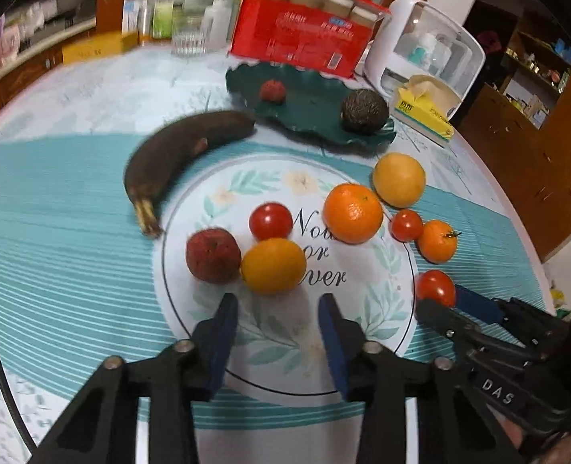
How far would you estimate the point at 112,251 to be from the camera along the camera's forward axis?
128 millimetres

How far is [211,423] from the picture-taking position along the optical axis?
92 mm

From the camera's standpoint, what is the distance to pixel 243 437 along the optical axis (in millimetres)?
91

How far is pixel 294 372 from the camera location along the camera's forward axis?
12.0 cm

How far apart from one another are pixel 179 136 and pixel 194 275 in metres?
0.11

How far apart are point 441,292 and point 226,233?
15.6 centimetres

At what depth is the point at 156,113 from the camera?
22.3 centimetres

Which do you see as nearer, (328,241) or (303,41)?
(328,241)

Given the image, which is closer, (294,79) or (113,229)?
(113,229)

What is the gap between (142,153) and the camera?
5.62 inches

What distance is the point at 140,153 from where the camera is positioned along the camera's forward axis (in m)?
0.14

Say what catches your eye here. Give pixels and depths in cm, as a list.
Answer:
- lychee (213, 255): 12.2 cm
- small orange fruit (273, 266): 12.6 cm

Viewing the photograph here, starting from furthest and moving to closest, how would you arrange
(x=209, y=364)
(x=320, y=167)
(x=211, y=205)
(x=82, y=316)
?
1. (x=320, y=167)
2. (x=211, y=205)
3. (x=82, y=316)
4. (x=209, y=364)

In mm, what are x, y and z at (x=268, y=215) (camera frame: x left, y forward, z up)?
(10, 149, 10)

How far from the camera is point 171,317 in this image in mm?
119

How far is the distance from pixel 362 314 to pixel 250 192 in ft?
0.40

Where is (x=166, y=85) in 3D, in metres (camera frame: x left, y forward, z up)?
(0.164, 0.270, 0.208)

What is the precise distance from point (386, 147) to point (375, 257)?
0.20 meters
